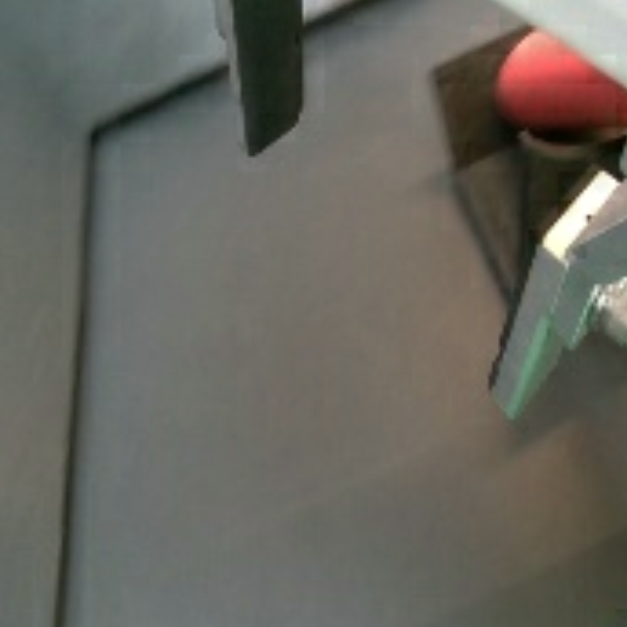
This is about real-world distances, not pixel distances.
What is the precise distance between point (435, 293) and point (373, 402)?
1.98 inches

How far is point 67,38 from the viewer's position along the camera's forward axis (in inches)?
15.52

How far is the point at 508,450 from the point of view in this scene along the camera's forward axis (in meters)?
0.216

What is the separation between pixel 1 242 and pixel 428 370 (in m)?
0.224

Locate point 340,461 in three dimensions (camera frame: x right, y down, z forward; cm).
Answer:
(1.1, 4.6, 23.4)

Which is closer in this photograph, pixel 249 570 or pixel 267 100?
pixel 267 100

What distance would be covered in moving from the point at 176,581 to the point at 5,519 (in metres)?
0.073

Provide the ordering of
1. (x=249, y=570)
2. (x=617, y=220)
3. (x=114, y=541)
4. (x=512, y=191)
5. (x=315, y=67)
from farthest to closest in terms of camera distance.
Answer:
1. (x=315, y=67)
2. (x=512, y=191)
3. (x=114, y=541)
4. (x=249, y=570)
5. (x=617, y=220)

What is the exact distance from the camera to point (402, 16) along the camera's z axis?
0.376 meters

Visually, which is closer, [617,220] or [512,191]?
[617,220]

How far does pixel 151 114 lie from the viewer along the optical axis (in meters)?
0.400

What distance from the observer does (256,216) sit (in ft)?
1.050

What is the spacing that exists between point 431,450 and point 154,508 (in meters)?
0.120

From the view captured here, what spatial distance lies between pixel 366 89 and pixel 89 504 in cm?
23.2

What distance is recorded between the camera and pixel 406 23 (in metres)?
0.371

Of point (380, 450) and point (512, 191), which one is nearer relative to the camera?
point (380, 450)

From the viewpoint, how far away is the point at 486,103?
0.281 meters

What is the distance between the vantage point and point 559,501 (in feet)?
0.660

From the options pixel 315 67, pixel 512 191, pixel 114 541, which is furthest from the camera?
pixel 315 67

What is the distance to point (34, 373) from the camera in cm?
27.7

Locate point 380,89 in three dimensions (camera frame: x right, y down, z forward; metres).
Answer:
(0.041, -0.101, 0.345)

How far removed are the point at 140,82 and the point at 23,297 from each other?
0.152 m

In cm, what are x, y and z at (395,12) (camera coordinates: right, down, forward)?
(5.5, -14.9, 38.1)
